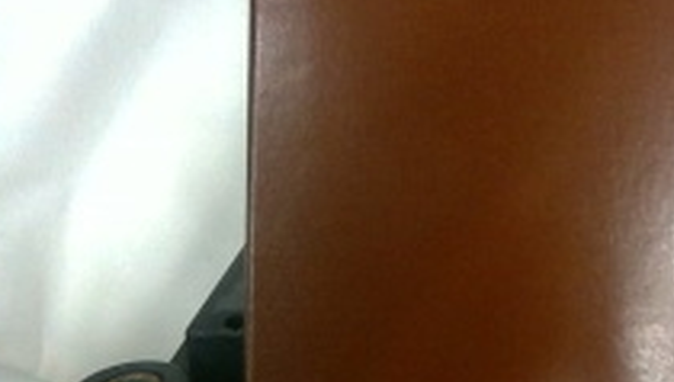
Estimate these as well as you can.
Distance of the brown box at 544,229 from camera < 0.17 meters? Yes
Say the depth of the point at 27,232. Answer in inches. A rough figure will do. 9 inches
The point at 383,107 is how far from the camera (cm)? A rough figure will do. 7 centimeters
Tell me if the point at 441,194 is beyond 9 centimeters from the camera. No
